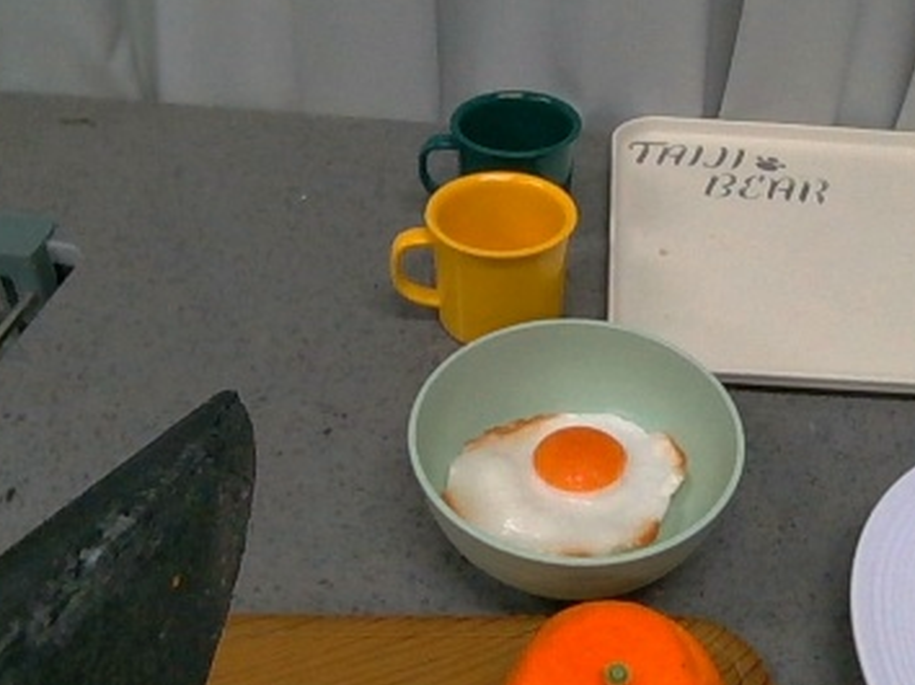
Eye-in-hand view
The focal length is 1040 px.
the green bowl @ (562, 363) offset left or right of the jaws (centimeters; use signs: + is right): -1.8
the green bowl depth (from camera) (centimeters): 46.6
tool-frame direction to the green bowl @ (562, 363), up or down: down
